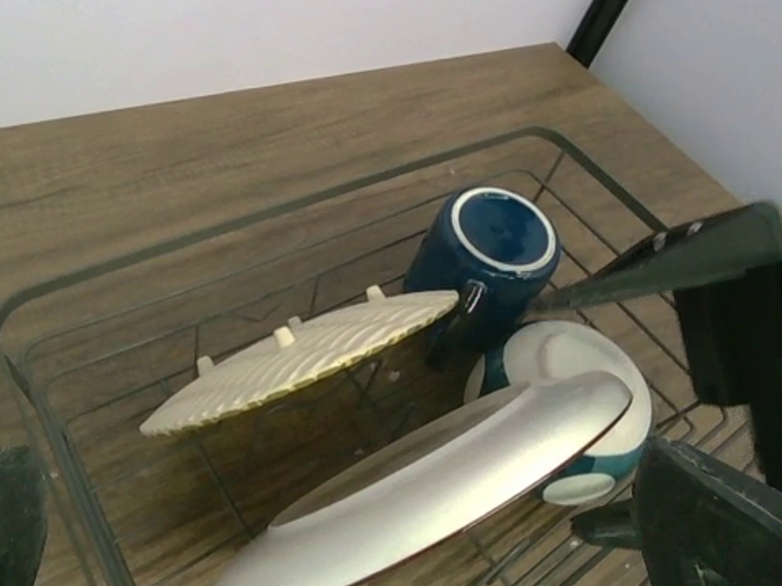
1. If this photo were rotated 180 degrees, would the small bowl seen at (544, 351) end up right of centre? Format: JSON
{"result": "no"}
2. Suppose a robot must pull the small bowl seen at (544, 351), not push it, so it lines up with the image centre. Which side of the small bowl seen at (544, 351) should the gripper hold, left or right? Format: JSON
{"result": "left"}
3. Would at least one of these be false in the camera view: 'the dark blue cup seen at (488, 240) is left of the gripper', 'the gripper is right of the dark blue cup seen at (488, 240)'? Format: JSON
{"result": "yes"}
